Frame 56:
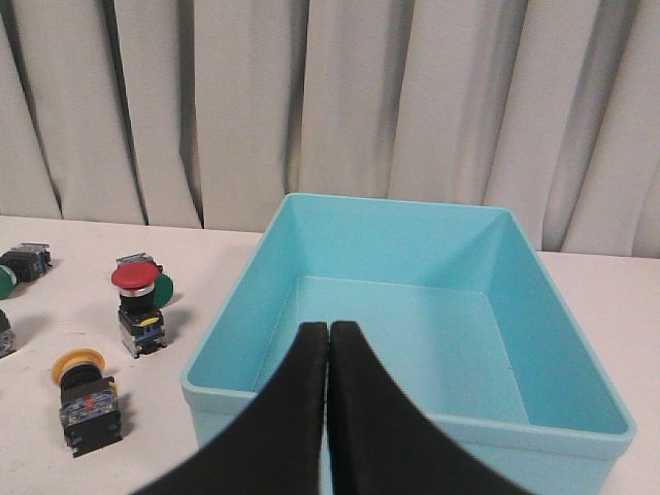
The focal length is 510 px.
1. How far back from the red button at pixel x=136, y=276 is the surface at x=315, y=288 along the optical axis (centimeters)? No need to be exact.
The gap is 13 cm.
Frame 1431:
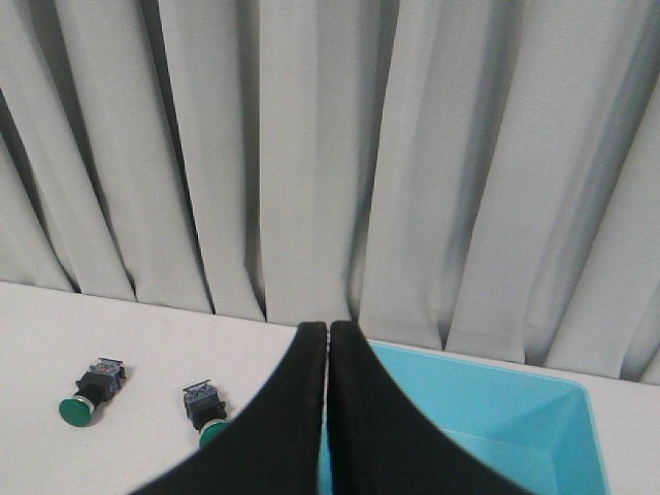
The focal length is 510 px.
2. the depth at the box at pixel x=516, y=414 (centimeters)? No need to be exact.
Depth: 53 cm.
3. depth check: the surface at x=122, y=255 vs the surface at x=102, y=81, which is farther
The surface at x=122, y=255, it's more distant.
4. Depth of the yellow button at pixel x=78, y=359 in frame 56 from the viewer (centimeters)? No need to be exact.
Around 40 cm.
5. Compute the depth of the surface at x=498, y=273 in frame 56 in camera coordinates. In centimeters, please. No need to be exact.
Roughly 52 cm.
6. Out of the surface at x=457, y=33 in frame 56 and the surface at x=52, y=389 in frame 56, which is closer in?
Going with the surface at x=52, y=389 in frame 56.
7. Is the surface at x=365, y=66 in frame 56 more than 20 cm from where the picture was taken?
Yes
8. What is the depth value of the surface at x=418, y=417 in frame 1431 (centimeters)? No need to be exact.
Depth: 8 cm.
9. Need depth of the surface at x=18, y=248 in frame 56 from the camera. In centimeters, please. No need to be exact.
57 cm from the camera.
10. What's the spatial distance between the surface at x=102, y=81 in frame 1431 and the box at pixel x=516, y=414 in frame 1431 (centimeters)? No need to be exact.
My estimate is 55 cm.
